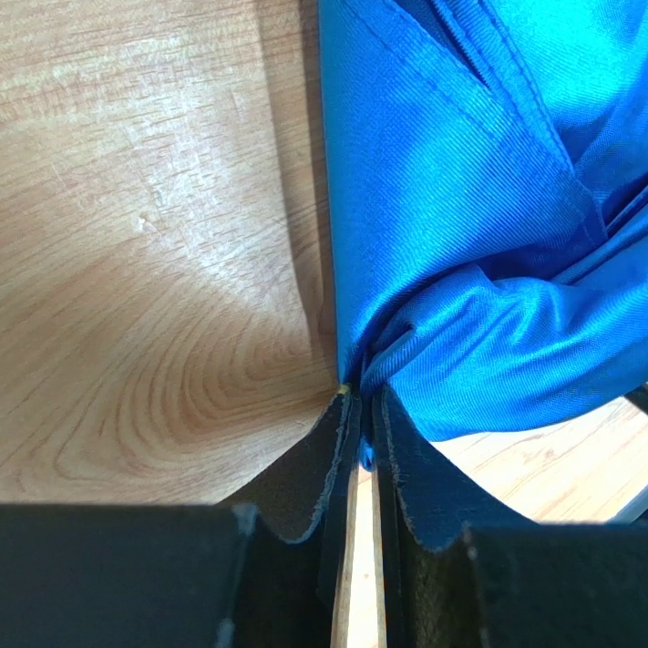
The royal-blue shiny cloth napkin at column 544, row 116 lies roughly 8.8cm from the fingertips.
